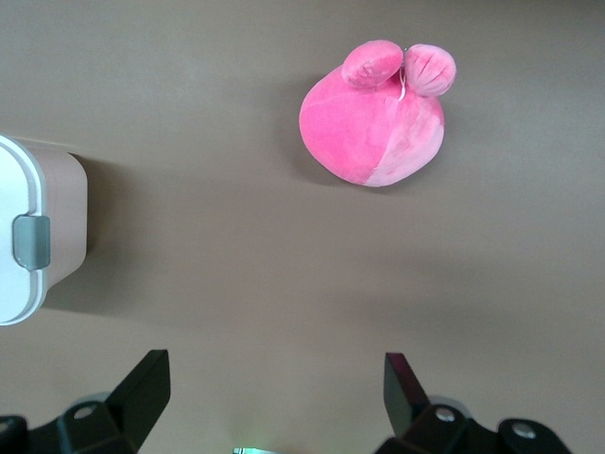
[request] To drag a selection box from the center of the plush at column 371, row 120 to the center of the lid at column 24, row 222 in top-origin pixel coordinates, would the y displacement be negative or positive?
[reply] positive
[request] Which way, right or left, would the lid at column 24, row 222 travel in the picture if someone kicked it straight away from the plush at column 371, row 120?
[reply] left
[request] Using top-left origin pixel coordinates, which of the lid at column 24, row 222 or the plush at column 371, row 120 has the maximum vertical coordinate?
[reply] the lid
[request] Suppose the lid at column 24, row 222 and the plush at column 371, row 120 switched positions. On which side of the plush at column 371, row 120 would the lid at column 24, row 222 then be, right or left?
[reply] right
